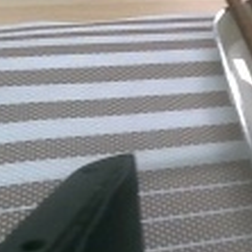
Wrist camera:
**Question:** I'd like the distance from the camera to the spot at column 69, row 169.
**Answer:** 20.6 cm

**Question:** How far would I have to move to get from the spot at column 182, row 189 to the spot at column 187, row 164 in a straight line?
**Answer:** 1.3 cm

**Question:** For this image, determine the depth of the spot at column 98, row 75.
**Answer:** 24.5 cm

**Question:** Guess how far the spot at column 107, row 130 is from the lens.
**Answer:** 21.9 cm

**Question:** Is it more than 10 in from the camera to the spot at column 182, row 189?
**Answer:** no

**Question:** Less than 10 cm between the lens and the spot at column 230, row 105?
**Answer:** no

